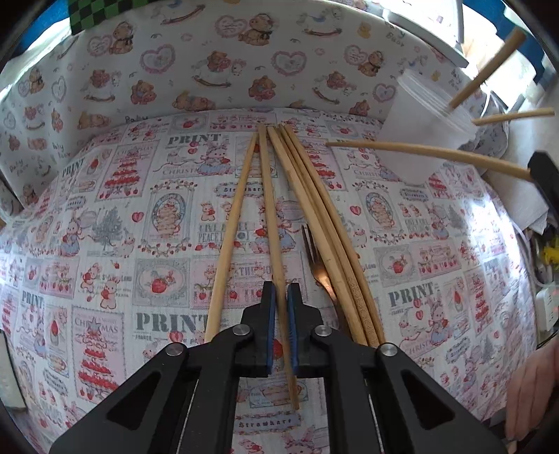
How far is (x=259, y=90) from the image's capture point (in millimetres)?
197

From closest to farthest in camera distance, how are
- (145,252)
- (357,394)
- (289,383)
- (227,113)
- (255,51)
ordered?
1. (357,394)
2. (289,383)
3. (145,252)
4. (255,51)
5. (227,113)

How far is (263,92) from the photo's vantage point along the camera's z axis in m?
0.201

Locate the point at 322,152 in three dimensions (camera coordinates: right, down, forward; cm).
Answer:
(4.4, -8.0, 19.9)

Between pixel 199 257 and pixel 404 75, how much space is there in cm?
24.0

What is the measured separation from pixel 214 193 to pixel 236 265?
6.0cm

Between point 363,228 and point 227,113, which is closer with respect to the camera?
point 363,228

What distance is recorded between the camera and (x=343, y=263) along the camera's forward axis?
0.135 meters

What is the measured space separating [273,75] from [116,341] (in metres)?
0.272

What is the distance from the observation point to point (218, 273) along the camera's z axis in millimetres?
127

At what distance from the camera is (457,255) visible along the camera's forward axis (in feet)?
0.555

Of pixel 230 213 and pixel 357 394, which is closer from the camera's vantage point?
pixel 357 394

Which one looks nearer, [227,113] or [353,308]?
[353,308]

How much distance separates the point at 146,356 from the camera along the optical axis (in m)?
0.098

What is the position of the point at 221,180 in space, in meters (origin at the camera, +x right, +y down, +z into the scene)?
(-0.046, -0.043, 0.165)

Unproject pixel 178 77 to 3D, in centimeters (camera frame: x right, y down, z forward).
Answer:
(-10.1, -15.8, 15.7)

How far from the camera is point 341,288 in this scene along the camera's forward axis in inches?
4.67

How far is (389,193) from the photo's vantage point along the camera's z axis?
189 mm

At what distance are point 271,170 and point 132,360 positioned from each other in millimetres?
180

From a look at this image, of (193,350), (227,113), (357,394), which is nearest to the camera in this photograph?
(357,394)

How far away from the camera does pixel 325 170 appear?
18.7cm

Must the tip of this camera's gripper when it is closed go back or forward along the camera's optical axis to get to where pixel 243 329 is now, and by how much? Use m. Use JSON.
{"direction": "back", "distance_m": 0.056}

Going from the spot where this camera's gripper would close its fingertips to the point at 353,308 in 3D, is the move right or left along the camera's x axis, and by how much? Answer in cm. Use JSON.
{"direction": "right", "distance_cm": 4.4}

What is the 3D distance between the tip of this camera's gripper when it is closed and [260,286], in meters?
0.011

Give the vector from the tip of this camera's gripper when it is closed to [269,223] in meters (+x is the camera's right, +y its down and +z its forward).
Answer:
(-0.006, -0.042, 0.020)

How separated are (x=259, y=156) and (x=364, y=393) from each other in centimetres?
18.5

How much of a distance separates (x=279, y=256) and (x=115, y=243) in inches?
4.86
